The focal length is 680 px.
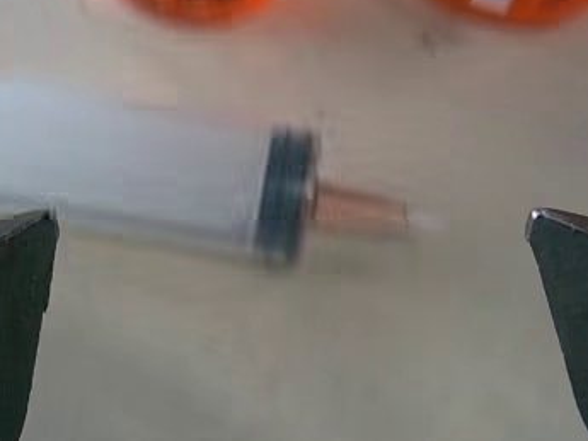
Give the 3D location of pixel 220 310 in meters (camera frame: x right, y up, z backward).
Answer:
(-0.019, -0.023, -0.174)

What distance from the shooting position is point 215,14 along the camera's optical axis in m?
0.23

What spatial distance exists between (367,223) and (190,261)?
0.166ft

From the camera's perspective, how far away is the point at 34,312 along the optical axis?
8.9 centimetres

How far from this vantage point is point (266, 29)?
23.4 centimetres

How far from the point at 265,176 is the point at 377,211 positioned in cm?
4.0

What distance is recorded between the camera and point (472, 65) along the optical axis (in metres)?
0.23

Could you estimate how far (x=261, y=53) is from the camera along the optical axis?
0.23 metres

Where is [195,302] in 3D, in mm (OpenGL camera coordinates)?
(-26, -21, -174)

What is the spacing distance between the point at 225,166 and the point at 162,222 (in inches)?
0.91

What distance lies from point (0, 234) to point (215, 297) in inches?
3.83

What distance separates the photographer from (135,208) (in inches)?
6.92

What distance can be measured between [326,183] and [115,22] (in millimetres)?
96

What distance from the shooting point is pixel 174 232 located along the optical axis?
0.18 m

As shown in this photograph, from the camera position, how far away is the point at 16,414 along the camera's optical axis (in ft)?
0.26

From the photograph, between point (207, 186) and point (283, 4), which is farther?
point (283, 4)

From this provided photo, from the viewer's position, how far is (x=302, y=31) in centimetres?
23.5

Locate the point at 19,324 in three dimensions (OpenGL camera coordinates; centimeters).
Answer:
(-3.5, -1.3, -8.3)

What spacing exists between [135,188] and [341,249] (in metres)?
0.06
